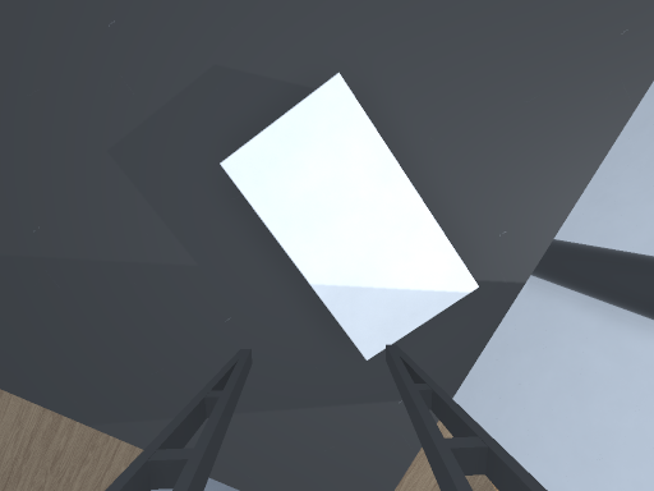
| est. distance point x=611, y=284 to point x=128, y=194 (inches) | 25.7 |
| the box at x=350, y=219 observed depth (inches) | 8.9 |
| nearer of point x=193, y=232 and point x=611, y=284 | point x=193, y=232 |
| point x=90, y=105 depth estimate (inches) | 10.0 |
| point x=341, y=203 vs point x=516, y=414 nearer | point x=341, y=203 |
